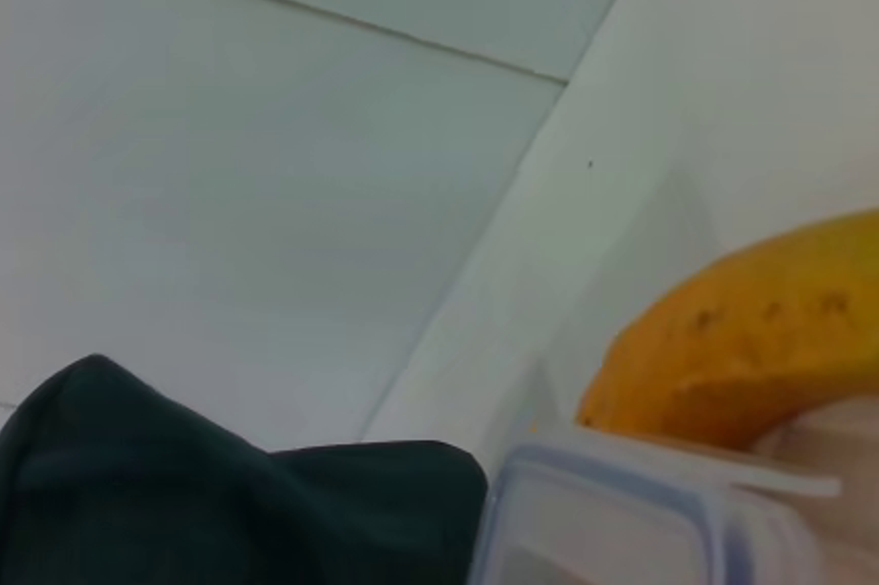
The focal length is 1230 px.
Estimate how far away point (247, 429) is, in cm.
78.7
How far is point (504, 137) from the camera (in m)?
0.600
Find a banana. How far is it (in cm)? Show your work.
Position in the image: (818, 325)
Edges: (784, 234), (835, 400)
Span in the image = √((835 - 784)² + (400 - 234)²) = 174 px
True span ≈ 3.6 cm
Distance = focal length × true span / span in the image = 1230 × 3.6 / 174 = 25.4 cm
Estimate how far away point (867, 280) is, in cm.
24.0
